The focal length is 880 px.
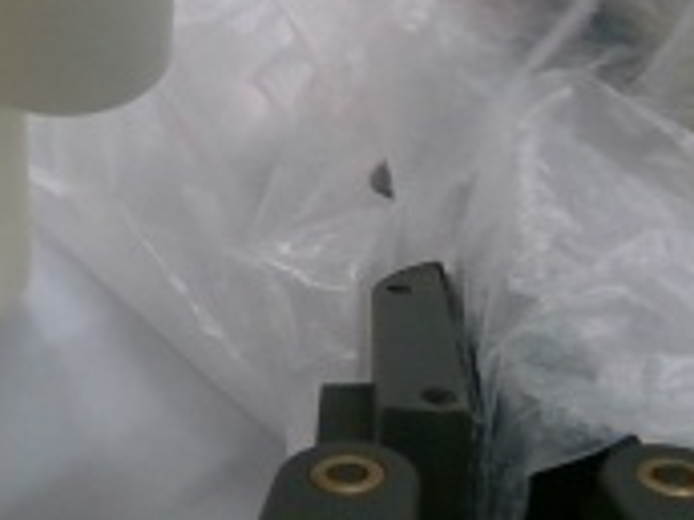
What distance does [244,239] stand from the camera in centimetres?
11.5

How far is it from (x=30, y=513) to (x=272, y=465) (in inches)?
1.20

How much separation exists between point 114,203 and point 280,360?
0.114ft

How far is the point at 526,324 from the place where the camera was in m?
0.085

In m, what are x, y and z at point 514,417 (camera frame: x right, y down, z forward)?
(0.015, 0.015, 0.079)

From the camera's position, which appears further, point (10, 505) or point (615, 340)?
point (10, 505)

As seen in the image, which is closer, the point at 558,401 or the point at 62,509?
the point at 558,401

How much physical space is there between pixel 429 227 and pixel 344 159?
0.019 m

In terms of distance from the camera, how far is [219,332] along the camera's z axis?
0.112 metres

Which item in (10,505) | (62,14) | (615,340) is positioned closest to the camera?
(62,14)

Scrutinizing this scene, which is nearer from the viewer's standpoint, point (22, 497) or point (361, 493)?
point (361, 493)

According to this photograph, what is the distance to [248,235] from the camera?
4.54 inches

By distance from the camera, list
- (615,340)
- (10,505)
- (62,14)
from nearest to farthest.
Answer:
(62,14) → (615,340) → (10,505)

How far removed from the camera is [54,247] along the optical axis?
128 millimetres

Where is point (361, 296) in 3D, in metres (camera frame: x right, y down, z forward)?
(0.002, 0.005, 0.106)

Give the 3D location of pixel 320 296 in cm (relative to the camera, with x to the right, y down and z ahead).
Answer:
(-0.3, 0.5, 10.8)

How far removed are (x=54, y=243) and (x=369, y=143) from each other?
4.9 cm

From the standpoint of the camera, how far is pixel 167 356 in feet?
0.391

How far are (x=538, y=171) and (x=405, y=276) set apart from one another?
0.019 m

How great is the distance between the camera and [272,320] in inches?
4.30

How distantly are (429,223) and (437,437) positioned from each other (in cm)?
3.7

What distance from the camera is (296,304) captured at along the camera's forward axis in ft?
0.357

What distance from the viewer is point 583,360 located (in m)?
0.084
